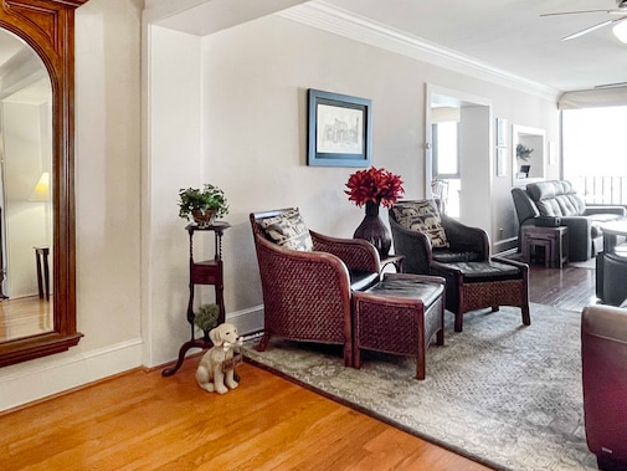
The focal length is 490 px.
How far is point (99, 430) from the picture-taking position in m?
2.34

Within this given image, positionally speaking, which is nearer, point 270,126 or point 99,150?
point 99,150

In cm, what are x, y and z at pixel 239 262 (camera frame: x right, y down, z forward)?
(-54, 19, 354)

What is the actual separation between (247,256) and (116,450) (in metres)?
1.66

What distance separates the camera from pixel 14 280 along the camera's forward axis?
260 centimetres

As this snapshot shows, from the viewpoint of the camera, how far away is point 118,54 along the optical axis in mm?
2823

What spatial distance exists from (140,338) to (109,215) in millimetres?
785

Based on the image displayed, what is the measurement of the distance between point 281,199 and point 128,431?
194cm

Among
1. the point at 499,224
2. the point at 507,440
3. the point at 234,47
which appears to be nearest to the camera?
the point at 507,440

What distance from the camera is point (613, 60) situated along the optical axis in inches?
219

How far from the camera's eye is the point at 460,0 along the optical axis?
11.7ft

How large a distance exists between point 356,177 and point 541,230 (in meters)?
3.63

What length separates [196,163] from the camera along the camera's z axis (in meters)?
3.16

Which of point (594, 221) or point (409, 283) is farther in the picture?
point (594, 221)

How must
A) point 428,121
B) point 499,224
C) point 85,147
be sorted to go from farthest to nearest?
point 499,224
point 428,121
point 85,147

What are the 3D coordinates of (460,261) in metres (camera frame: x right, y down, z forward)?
(1.20, 0.21, 3.95)

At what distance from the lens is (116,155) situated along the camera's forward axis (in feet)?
9.40

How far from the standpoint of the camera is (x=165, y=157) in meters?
2.98

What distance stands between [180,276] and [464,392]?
183 cm

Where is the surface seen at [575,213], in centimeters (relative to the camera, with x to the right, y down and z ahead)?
(394, -34, 718)

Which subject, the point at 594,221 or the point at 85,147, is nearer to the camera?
the point at 85,147

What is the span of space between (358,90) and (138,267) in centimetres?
244

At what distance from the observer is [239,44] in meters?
3.37
